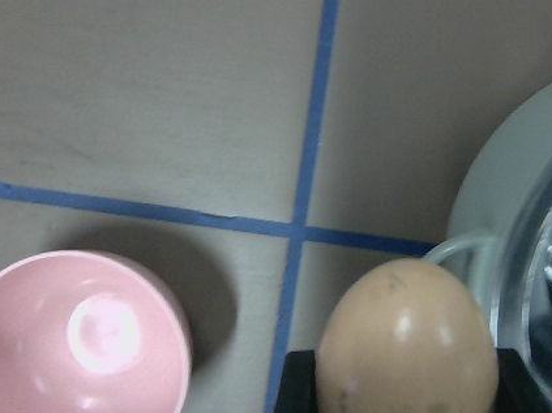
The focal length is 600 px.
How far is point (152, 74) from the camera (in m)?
0.38
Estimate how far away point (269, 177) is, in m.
0.39
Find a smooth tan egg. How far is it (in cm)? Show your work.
Position in the image: (405, 361)
Opposite edges: (316, 369), (497, 369)
Apparent span = 497 - 316 = 181 px
Real span ≈ 4.1 cm
Distance from the camera = focal length · real span / apparent span = 600 · 4.1 / 181 = 13.6 cm
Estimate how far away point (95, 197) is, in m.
0.39
